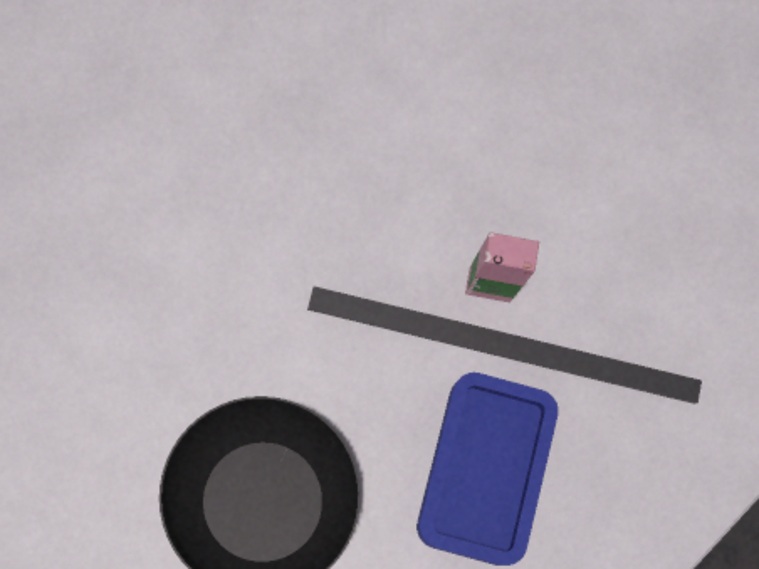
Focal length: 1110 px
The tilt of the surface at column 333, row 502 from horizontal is 53 degrees.
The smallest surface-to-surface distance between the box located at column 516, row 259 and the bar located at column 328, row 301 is 2 cm.
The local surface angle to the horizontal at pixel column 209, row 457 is 51 degrees.
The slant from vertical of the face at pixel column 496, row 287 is 0 degrees.
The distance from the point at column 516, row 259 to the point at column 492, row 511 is 14 cm.
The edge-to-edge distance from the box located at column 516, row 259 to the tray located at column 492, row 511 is 5 cm.
